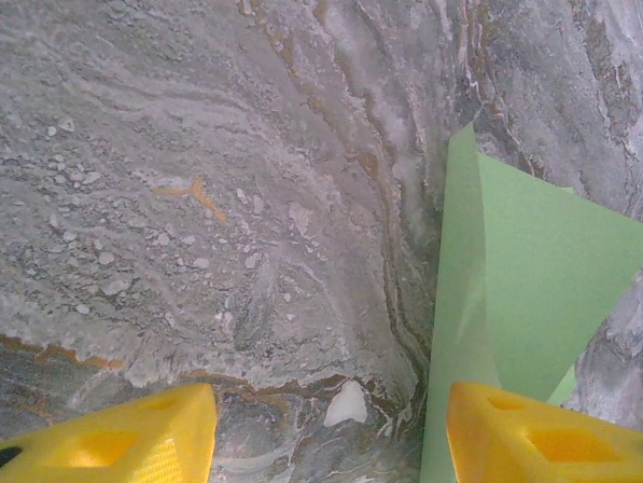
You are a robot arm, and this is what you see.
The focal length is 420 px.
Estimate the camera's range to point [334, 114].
14.0 centimeters from the camera.
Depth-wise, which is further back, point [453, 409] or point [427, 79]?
Point [427, 79] is the more distant one.
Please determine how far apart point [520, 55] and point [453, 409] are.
The distance is about 17.7 centimeters.
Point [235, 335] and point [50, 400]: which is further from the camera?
Point [235, 335] sits farther back.
